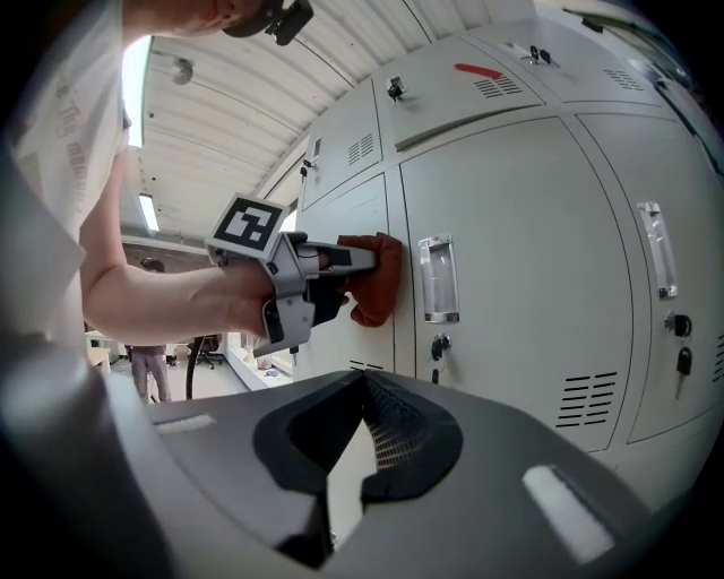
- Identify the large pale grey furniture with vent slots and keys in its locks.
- It is a set of metal lockers.
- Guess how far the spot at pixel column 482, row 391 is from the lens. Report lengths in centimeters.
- 15.6 centimetres
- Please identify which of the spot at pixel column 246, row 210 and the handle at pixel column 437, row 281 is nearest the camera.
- the spot at pixel column 246, row 210
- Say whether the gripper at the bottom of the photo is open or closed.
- The gripper at the bottom is open, with a gap between its jaws.
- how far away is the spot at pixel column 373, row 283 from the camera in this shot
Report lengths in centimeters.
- 20.9 centimetres
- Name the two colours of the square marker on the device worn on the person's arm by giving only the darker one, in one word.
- Black
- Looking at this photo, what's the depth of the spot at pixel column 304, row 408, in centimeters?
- 6.0 centimetres
